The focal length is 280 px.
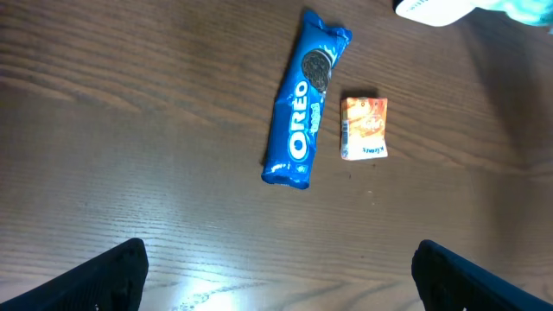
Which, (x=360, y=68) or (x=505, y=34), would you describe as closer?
(x=360, y=68)

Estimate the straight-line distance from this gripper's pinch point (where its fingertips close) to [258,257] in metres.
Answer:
0.263

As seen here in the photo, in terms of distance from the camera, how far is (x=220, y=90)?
0.312 metres

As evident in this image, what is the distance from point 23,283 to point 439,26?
57.6cm

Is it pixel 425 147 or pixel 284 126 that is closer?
pixel 284 126

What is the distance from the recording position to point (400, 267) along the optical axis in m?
0.403

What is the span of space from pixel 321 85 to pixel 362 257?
0.783ft

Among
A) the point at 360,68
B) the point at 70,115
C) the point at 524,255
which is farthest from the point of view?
the point at 524,255

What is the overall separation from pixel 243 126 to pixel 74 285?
0.267 meters

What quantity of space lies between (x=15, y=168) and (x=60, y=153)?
4.0 cm

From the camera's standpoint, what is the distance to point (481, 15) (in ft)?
1.335

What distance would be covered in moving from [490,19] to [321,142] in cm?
32.6

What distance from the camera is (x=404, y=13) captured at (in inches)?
14.09

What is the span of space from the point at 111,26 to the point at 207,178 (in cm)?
18.2

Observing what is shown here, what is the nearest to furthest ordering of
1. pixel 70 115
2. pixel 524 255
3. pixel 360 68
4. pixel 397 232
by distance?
1. pixel 70 115
2. pixel 360 68
3. pixel 397 232
4. pixel 524 255

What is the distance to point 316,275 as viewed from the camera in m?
0.366

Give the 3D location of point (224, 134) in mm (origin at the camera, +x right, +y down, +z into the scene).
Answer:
(-62, -25, 317)

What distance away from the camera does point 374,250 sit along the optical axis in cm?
38.8

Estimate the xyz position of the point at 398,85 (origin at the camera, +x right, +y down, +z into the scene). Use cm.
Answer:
(16.1, -9.5, 37.6)

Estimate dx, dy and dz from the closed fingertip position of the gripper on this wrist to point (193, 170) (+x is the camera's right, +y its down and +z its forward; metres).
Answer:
(-0.094, -0.018, 0.216)

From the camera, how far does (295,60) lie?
312 millimetres

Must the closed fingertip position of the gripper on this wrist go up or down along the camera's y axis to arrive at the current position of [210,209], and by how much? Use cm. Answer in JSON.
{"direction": "down", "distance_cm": 2.7}

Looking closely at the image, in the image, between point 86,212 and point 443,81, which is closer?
point 86,212

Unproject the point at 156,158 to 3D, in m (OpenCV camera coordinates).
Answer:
(-0.131, 0.002, 0.300)

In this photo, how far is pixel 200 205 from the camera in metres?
0.317

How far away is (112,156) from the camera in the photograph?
0.943 feet

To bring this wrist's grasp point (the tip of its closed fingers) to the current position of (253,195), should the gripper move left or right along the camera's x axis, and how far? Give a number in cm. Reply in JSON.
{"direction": "left", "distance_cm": 2.9}
